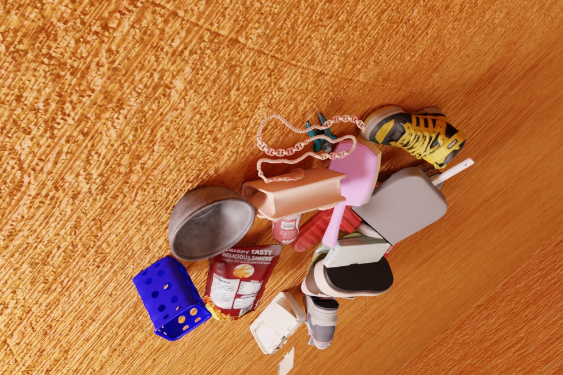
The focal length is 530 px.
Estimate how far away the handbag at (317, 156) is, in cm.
90.1
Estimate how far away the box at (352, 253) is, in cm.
121.9
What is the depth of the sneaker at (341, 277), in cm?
130.9
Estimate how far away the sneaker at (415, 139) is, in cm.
102.1
